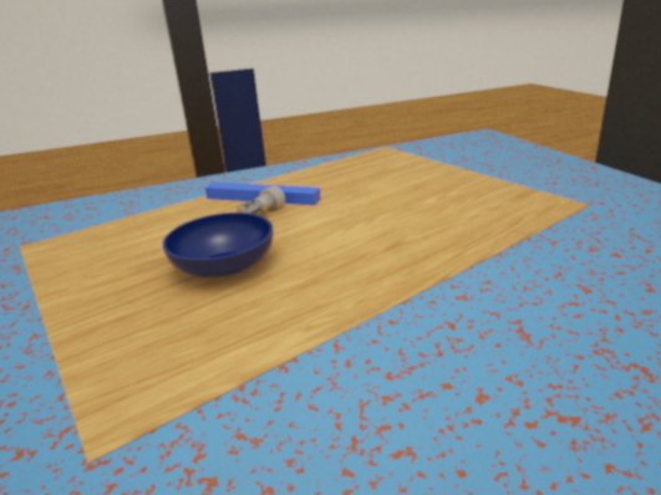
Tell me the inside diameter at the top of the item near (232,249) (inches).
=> 3.2 inches
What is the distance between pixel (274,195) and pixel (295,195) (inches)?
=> 1.2 inches
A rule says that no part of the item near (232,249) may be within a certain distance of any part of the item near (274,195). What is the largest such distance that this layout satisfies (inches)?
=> 1.3 inches
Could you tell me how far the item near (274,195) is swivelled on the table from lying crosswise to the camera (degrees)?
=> 52°
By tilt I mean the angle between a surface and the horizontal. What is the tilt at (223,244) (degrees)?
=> 31°
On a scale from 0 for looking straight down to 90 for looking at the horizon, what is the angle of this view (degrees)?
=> 63°
